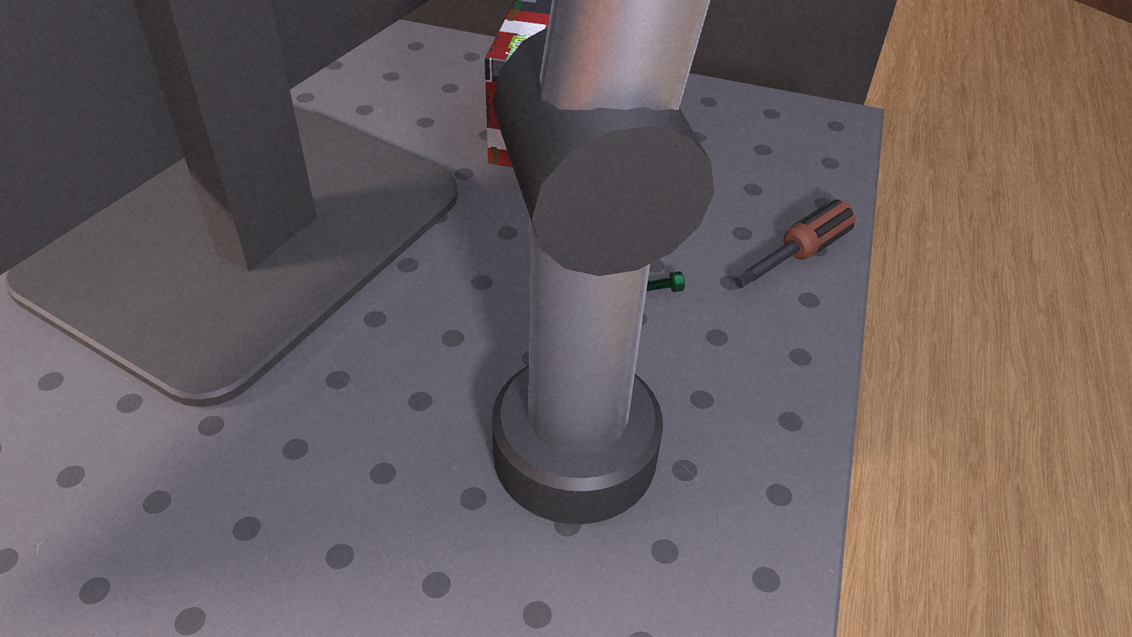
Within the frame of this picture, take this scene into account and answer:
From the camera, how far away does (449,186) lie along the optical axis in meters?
0.57

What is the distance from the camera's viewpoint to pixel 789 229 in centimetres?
53.8

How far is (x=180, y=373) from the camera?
45.7 centimetres

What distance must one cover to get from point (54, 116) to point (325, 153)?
0.20 metres

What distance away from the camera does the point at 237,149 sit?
46.3 cm

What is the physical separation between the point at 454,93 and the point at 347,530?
1.168ft

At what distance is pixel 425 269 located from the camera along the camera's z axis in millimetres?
529

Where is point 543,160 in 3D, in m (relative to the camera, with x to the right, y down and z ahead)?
(-0.007, -0.048, 0.277)

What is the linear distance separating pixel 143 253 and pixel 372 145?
0.16 m

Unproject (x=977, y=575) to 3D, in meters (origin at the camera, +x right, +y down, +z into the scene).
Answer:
(0.649, 0.405, 1.440)

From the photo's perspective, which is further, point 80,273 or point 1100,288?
point 1100,288

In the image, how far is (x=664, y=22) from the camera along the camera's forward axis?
0.26 metres

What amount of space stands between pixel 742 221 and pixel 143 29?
1.135 ft

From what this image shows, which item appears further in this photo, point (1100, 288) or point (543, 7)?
point (1100, 288)

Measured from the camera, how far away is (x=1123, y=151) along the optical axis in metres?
2.25

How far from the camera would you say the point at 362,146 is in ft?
1.94

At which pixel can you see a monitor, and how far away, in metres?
(242, 152), 0.467 metres

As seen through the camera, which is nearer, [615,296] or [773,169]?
[615,296]
